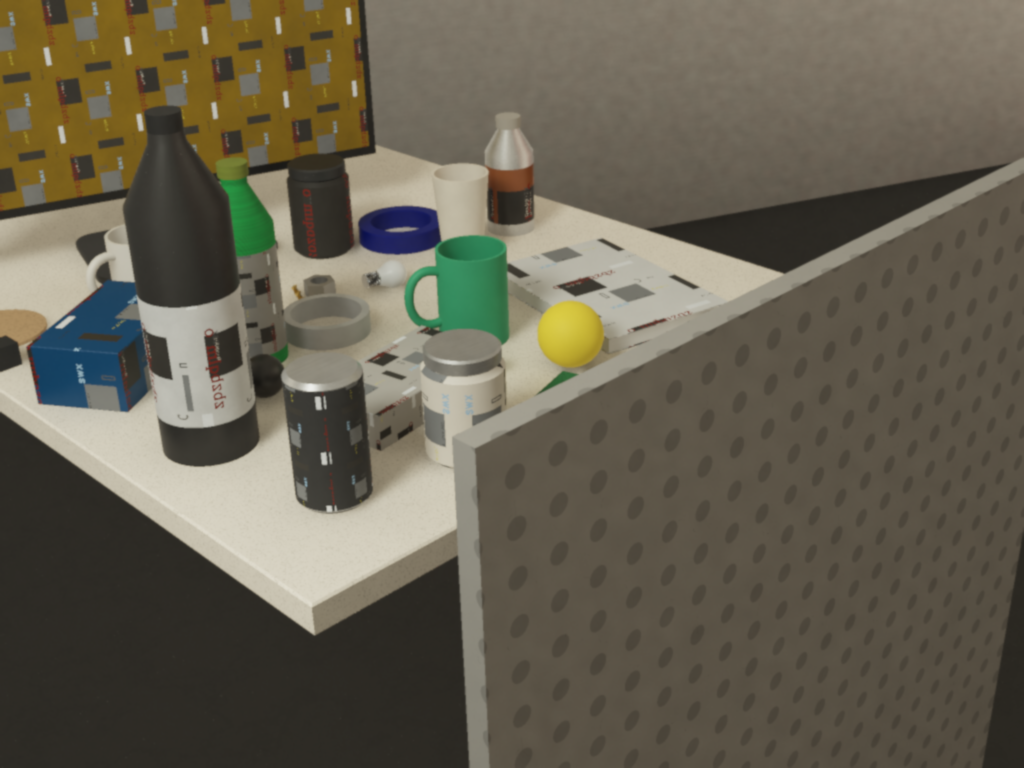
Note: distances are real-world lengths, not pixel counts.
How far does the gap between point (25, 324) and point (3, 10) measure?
0.34 meters

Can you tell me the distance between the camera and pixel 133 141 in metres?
1.60

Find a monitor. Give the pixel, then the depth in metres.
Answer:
(184, 57), 1.593 metres

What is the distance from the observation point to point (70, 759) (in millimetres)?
2232

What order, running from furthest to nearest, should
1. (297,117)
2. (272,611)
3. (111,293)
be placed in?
(272,611), (297,117), (111,293)

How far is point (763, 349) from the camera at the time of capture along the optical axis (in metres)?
0.98

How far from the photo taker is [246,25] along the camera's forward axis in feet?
5.29

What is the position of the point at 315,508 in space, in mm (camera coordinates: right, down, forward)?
(-164, 104, 1135)

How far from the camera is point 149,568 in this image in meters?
2.71

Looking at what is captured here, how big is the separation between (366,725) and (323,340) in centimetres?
107.0

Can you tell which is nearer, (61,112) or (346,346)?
(346,346)

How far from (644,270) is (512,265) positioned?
15.1cm

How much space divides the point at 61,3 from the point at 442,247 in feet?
1.70

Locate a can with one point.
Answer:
[328,432]

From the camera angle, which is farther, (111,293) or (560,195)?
(560,195)

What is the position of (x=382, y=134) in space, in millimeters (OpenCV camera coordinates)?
(-363, -698, 3819)

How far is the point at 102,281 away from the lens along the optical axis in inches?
62.42

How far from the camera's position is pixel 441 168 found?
160.9cm

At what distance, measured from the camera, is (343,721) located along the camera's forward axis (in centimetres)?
229.6
